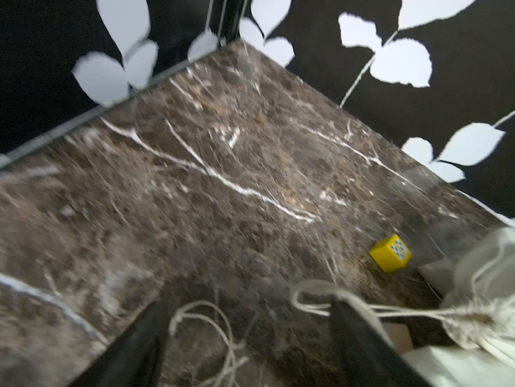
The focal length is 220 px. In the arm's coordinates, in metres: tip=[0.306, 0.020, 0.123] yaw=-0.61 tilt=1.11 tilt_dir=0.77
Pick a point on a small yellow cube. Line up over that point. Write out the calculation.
Small yellow cube: at (391, 253)
Spot straight below the gripper: (201, 328)
Error right in the picture ≈ 0.214 m
Error up in the picture ≈ 0.074 m
Picture right, in the arm's axes = (cos(yaw), sin(yaw)) = (cos(-0.61), sin(-0.61)) = (0.820, -0.573)
Picture up, in the arm's axes = (-sin(yaw), cos(yaw)) = (0.573, 0.820)
Move = error right · picture right + error up · picture up = 0.214 · (0.820, -0.573) + 0.074 · (0.573, 0.820) = (0.218, -0.062) m
Target = tip + move = (0.306, 0.020) + (0.218, -0.062) = (0.524, -0.042) m
Length of the move = √(0.218² + (-0.062)²) = 0.227 m
Lined up already (within 0.02 m)? 0.227 ≥ 0.02, so no
